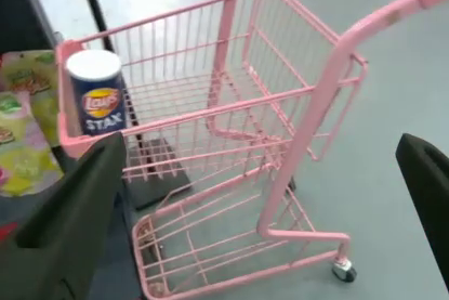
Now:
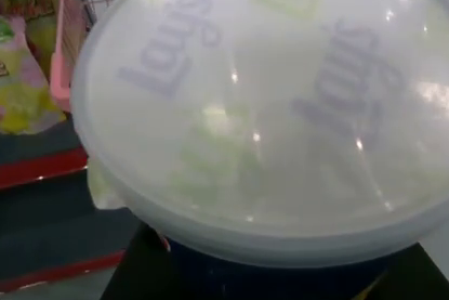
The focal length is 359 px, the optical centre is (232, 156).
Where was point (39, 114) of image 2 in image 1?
[40, 174]
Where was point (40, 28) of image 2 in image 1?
[39, 101]
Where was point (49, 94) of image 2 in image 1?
[50, 153]
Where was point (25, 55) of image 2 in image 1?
[29, 122]
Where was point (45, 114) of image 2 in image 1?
[46, 174]
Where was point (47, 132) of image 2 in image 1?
[47, 190]
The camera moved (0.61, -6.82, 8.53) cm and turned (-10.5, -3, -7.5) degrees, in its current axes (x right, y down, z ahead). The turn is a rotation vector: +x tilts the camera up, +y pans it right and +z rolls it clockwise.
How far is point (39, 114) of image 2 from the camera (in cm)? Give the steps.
Same point in image 1: (40, 174)
Lens distortion: small
With the camera's turn undone = (40, 174) rotated by (10.5, 3, 7.5) degrees = (65, 85)
Shift in y = 85 − 114 = -29 px
Pixels from centre = 85 − 156 = -71 px
Depth = (focal length × move down − pixels from centre × move ahead) ÷ shift = (359 × (-6.82) − (-71) × 8.53) ÷ (-29) = (-2448.38 − (-605.63)) ÷ (-29) = -1842.75 ÷ (-29) = 63.5 cm
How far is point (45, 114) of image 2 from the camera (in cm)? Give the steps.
Same point in image 1: (46, 174)
Lens distortion: small
With the camera's turn undone = (46, 174) rotated by (10.5, 3, 7.5) degrees = (70, 85)
Shift in y = 85 − 114 = -29 px
Pixels from centre = 85 − 156 = -71 px
Depth = (focal length × move down − pixels from centre × move ahead) ÷ shift = (359 × (-6.82) − (-71) × 8.53) ÷ (-29) = (-2448.38 − (-605.63)) ÷ (-29) = -1842.75 ÷ (-29) = 63.5 cm
